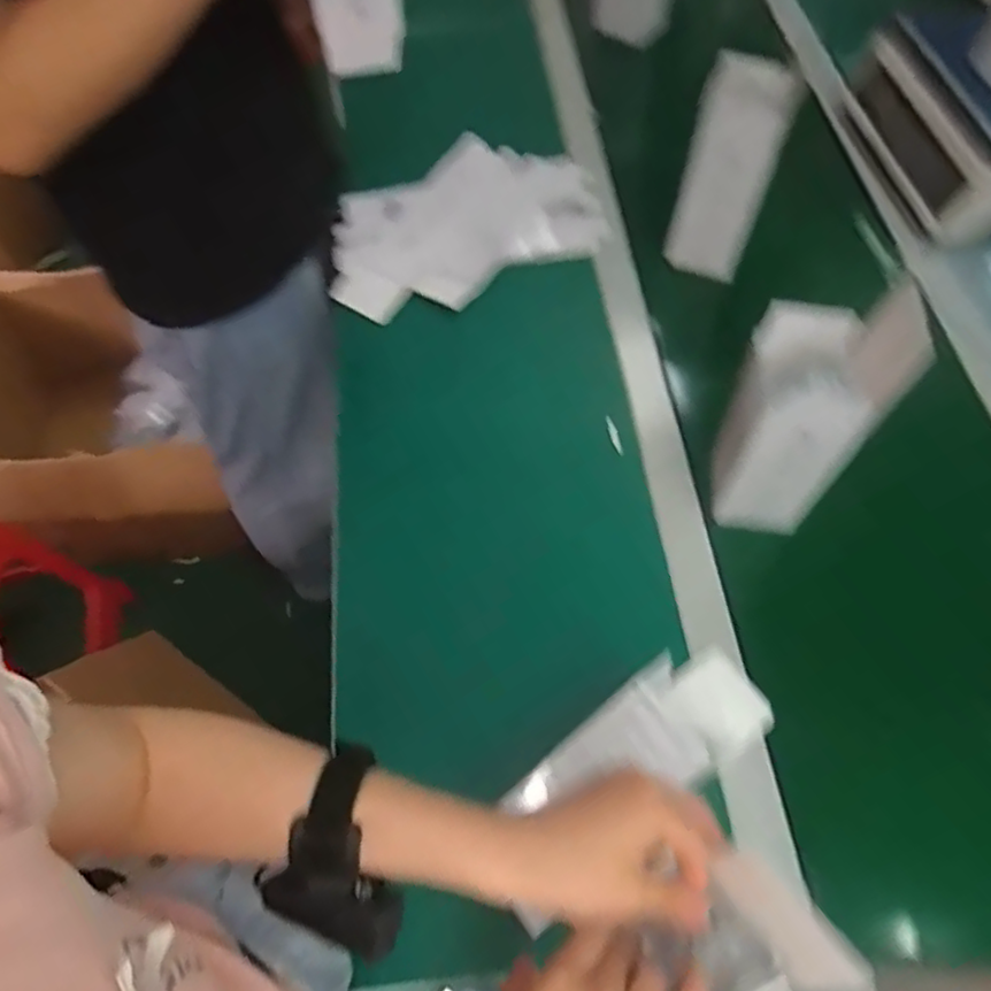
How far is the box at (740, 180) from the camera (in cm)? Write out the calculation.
Endpoints: (766, 58), (684, 271)
True size ~ 23.4 cm
Apparent size = sqrt((766 - 684)**2 + (271 - 58)**2) = 228 px
Focal length ~ 720 px
Distance from the camera = focal length * true size / apparent size = 720 * 23.4 / 228 = 73.9 cm
